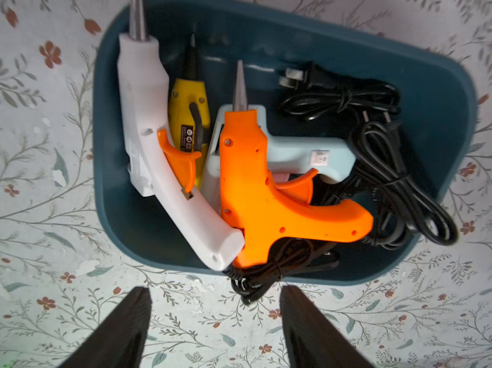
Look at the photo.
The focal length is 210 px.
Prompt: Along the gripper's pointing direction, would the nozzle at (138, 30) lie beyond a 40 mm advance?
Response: Yes

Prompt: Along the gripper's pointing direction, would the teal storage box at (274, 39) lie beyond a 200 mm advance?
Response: No

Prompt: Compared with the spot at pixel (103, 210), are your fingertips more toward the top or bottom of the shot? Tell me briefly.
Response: The fingertips are nearer the bottom of the shot than the spot at pixel (103, 210).

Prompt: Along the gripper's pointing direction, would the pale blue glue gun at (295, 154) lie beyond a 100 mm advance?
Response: No

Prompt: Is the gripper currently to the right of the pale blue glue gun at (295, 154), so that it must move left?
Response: No

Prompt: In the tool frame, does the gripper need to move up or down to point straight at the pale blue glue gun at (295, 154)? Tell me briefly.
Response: Go up.

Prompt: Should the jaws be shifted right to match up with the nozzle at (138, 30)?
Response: No

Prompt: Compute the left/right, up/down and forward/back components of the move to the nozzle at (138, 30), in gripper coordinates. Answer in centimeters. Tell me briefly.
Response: It's 4.5 cm left, 10.3 cm up and 6.6 cm forward.

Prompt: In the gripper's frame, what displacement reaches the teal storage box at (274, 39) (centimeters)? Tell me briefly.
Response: You'd move 3.0 cm right, 10.1 cm up and 9.2 cm forward.

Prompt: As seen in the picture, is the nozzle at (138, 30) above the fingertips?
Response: Yes.

